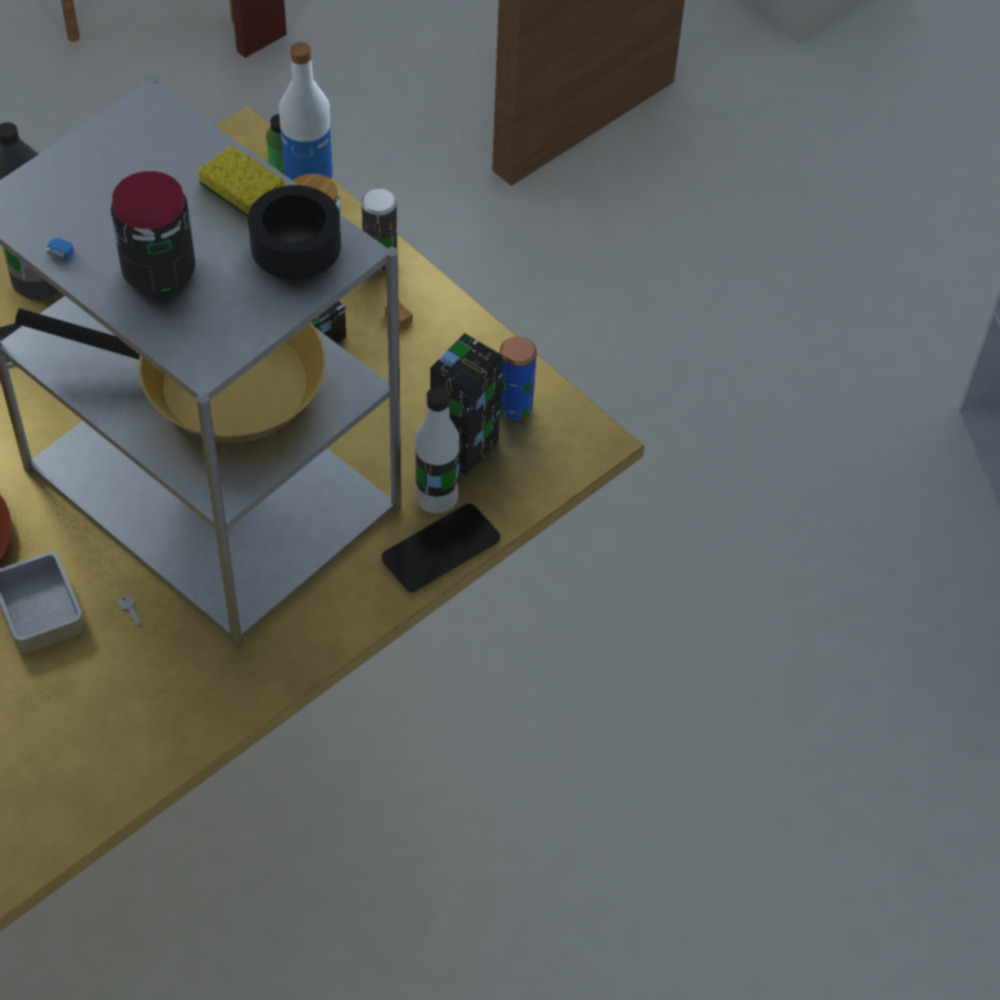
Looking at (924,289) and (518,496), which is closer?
(518,496)

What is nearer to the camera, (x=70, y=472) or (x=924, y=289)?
(x=70, y=472)

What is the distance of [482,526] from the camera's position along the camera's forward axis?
2880mm

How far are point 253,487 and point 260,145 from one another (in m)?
0.92

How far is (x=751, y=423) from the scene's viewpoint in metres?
4.15

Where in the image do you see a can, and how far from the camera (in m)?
(380, 217), 3.060 m

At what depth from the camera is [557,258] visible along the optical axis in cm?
439.6

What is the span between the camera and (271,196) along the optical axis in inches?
96.49

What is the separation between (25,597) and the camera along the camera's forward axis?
2.79m

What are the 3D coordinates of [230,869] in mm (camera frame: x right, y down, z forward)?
(-467, 640, 3546)

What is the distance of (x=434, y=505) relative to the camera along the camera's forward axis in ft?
9.47

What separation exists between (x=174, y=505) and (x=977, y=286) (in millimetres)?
2163

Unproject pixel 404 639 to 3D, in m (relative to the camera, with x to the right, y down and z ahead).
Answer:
(-0.178, 0.261, 3.828)

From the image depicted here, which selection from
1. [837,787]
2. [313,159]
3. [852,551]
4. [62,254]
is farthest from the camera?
[852,551]

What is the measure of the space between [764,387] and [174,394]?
1827 millimetres

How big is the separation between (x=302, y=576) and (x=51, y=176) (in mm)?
646

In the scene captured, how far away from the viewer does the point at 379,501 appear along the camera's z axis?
9.493 ft

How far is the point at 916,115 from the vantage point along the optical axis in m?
4.68
